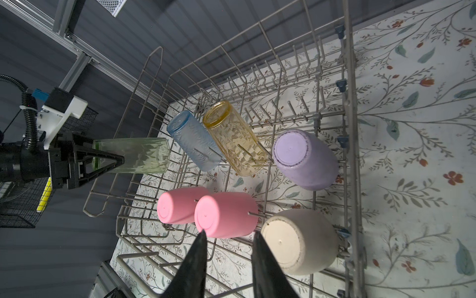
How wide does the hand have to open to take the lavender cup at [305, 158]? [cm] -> 6.2 cm
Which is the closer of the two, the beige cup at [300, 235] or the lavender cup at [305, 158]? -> the beige cup
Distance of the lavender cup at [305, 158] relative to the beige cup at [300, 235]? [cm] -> 8.0 cm
